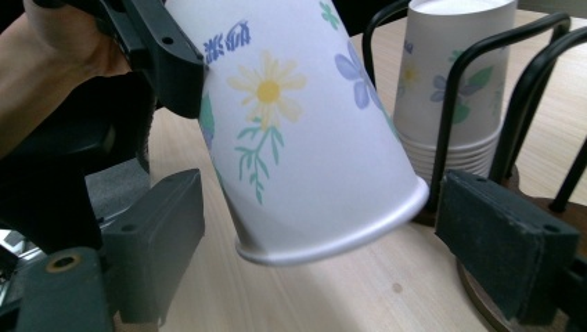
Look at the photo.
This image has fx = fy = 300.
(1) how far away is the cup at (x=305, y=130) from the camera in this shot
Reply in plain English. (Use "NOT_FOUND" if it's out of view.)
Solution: The camera sees the cup at (x=305, y=130) at a depth of 8.8 centimetres.
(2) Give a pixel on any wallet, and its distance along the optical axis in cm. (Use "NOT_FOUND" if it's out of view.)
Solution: NOT_FOUND
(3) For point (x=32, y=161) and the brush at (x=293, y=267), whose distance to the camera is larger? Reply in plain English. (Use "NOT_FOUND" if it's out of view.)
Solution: NOT_FOUND
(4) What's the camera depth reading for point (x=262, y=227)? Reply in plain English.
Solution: The camera is separated from point (x=262, y=227) by 9.5 centimetres.
